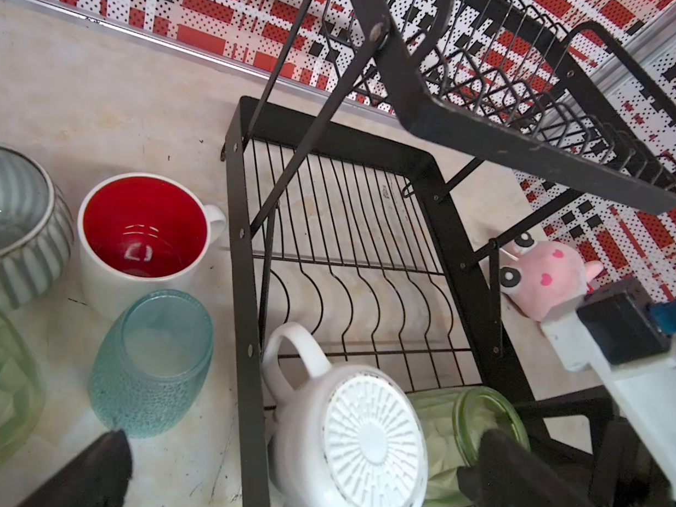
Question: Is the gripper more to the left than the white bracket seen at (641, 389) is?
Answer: yes

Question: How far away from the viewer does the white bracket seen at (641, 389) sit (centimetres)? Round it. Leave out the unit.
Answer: 18

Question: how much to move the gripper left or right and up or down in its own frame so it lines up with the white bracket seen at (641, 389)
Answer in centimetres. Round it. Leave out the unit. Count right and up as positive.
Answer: 16, -5

